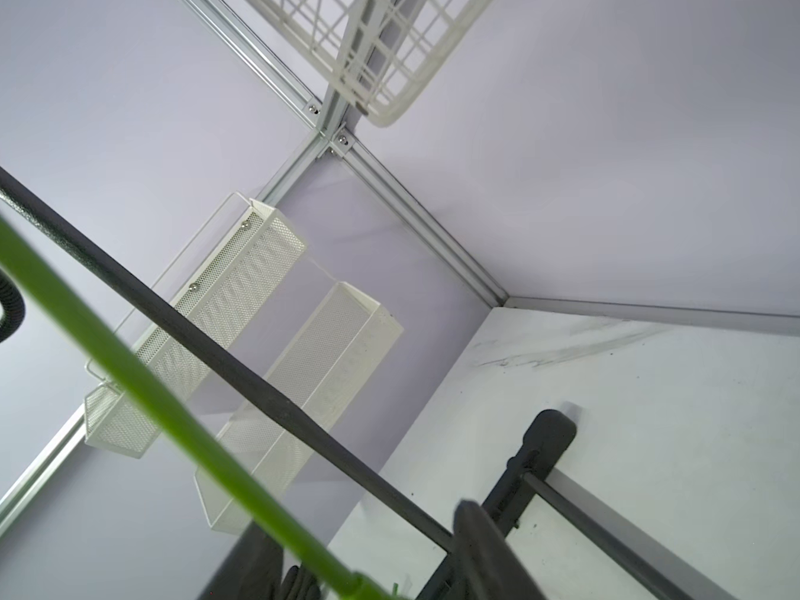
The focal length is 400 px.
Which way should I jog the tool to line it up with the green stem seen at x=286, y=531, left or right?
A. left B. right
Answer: A
